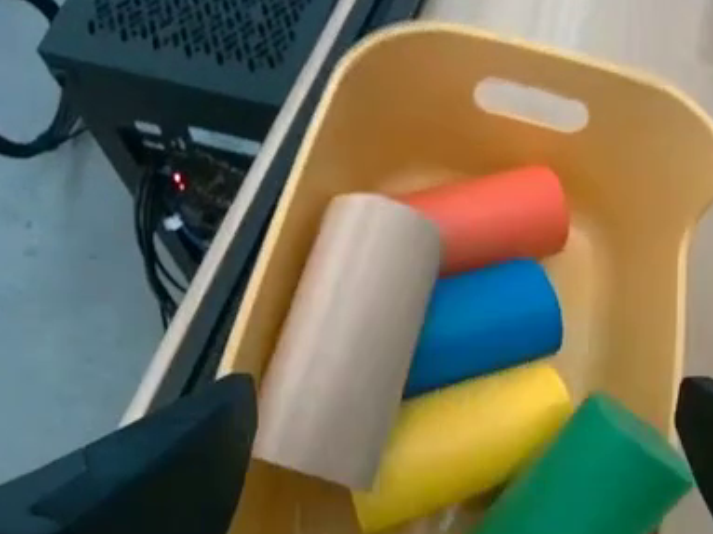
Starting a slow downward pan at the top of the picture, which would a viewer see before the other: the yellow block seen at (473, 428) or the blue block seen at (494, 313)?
The blue block.
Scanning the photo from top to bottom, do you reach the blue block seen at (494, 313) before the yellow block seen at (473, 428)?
Yes.
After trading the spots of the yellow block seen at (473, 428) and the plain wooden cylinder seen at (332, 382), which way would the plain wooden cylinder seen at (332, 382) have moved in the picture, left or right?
Right.
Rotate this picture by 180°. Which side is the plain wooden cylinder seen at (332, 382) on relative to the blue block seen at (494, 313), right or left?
Right.
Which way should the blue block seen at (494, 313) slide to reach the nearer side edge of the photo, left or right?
Right.
